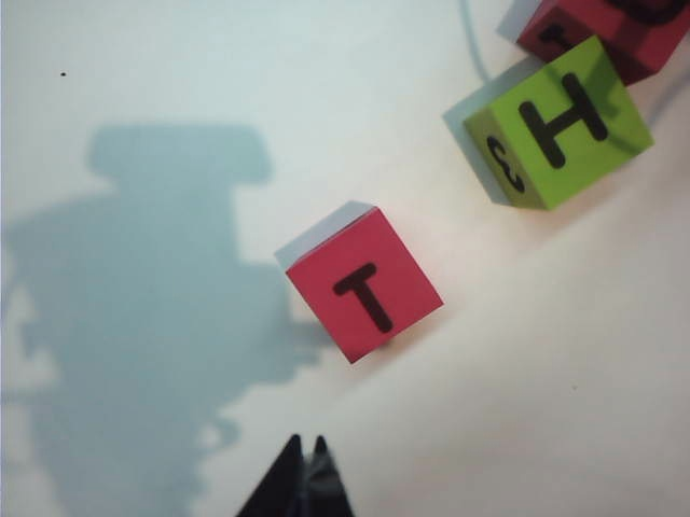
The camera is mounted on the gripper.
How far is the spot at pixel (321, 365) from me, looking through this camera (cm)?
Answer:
Its depth is about 27.0 cm.
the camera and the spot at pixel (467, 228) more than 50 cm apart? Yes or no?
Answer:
No
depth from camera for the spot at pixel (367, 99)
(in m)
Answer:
Around 0.250 m.
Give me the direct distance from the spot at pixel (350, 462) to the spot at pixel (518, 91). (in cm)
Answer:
My estimate is 21.1 cm.
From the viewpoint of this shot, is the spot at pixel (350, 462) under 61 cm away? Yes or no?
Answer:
Yes
